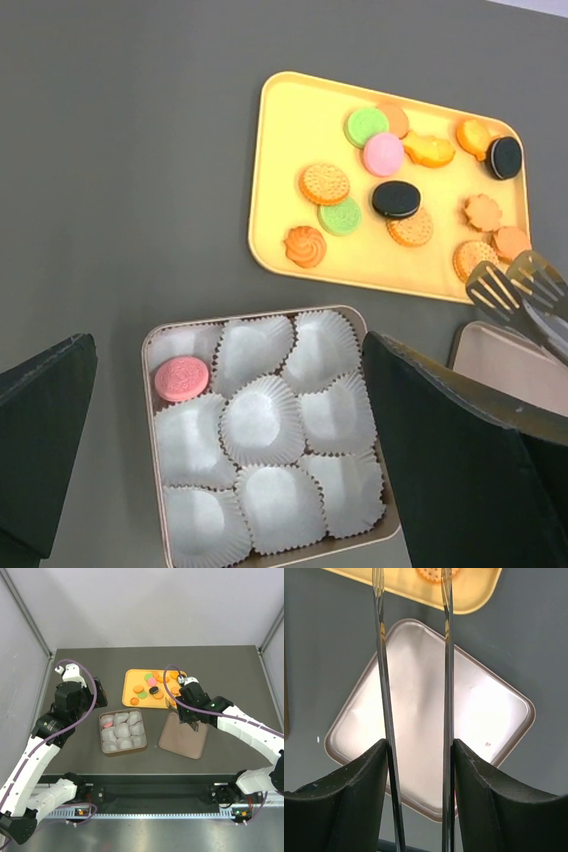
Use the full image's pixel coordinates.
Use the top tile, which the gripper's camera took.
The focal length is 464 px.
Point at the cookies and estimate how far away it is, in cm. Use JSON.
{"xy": [396, 199], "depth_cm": 45.2}
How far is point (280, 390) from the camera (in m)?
0.39
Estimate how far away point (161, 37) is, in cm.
46.6
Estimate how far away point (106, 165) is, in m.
0.42
